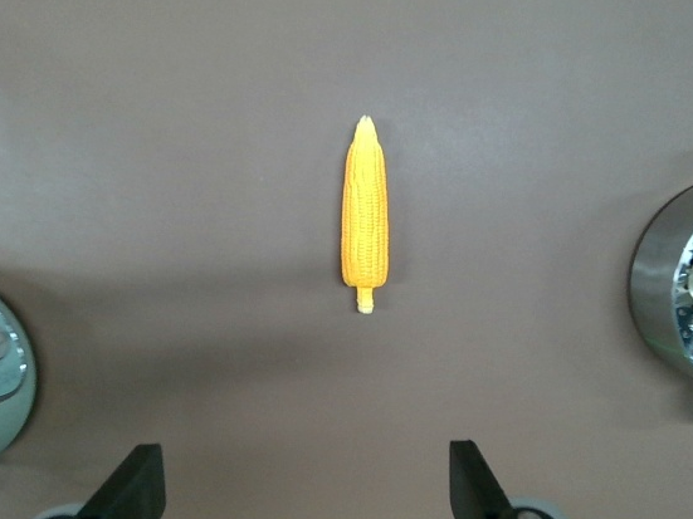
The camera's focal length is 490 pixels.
- Q: distance between pixel (x=665, y=107) and pixel (x=126, y=94) in metres?
= 0.578
- how far away is pixel (x=366, y=187) from the camera in this shot
Answer in metres.
= 0.500
- Estimate the distance between the camera and pixel (x=665, y=107). Answer in metres.
= 0.516
